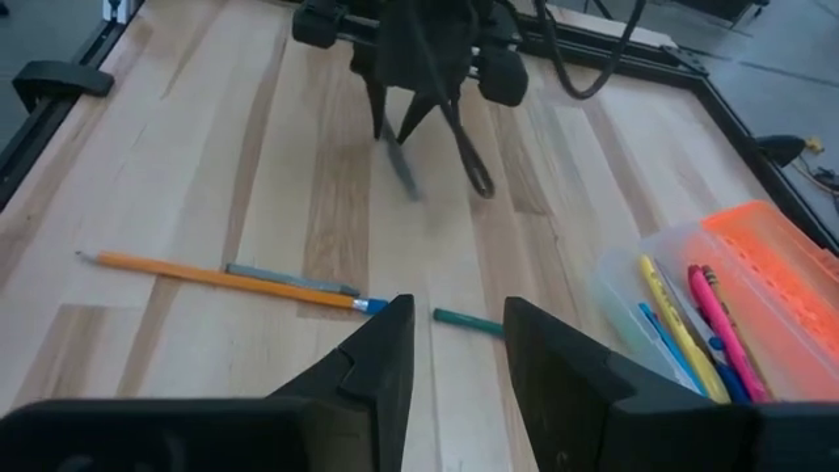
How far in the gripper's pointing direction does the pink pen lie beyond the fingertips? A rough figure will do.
223mm
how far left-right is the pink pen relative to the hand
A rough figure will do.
right by 225mm
